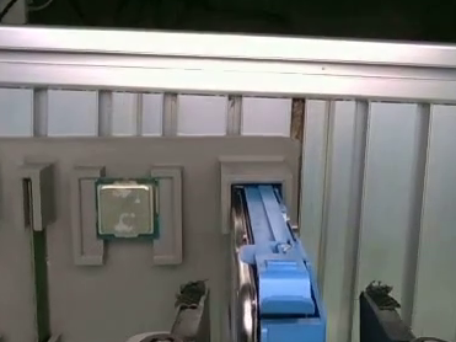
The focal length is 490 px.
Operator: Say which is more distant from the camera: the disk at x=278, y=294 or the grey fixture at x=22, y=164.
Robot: I'd go with the grey fixture.
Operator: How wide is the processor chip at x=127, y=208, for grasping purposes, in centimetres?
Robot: It's about 3.3 cm across.
